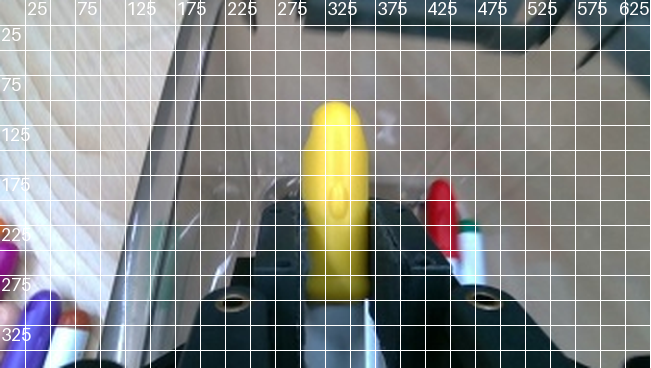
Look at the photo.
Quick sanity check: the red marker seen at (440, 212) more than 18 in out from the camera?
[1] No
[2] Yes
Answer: [1]
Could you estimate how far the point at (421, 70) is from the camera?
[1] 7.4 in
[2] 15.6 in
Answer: [1]
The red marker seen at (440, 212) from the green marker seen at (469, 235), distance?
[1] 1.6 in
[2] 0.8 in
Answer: [2]
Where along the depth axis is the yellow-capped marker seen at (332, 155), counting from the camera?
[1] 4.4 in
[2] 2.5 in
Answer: [1]
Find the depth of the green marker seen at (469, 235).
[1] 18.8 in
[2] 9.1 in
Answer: [2]
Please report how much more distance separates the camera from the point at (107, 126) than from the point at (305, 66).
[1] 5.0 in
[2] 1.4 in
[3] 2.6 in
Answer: [3]
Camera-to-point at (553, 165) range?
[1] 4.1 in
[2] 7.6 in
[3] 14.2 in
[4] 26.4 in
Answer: [2]
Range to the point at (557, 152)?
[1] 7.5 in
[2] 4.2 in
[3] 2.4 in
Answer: [1]
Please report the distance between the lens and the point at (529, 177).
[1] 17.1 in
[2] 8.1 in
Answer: [2]
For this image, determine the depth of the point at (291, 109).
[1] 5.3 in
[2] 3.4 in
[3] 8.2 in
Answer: [3]
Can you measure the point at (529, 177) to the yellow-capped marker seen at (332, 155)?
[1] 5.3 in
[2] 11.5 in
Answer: [1]
